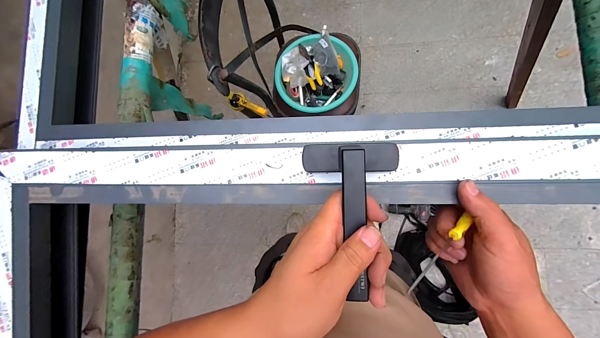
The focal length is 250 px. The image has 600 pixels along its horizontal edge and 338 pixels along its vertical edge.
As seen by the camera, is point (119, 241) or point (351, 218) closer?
point (351, 218)

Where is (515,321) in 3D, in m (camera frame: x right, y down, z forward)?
(0.213, 0.150, 0.250)

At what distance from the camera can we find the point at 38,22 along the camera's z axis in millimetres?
412

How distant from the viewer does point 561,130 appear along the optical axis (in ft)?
1.015

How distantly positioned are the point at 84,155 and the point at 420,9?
1.854m

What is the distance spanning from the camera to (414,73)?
149.8 cm

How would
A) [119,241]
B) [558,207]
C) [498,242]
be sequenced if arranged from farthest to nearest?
[558,207]
[119,241]
[498,242]

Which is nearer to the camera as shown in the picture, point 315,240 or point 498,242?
point 315,240

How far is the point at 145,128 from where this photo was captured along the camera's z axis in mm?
397

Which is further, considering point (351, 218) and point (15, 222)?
point (15, 222)

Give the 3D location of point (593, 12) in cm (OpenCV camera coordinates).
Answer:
(46.5, -24.8, 40.2)

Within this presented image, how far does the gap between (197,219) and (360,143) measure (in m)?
1.504

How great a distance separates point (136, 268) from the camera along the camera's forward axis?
457mm

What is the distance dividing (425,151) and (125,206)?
488 mm

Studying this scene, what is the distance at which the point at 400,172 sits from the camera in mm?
277

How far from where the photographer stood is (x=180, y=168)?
0.305 m

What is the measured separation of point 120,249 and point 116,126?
213 millimetres

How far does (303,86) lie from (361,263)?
913 millimetres

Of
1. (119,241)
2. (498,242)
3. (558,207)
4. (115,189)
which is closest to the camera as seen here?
(498,242)

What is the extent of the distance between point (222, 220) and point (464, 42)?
5.773 feet

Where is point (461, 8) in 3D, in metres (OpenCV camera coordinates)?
(0.973, -0.966, 1.526)

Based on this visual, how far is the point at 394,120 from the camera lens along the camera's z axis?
12.90 inches

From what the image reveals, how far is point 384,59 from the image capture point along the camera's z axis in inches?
59.87
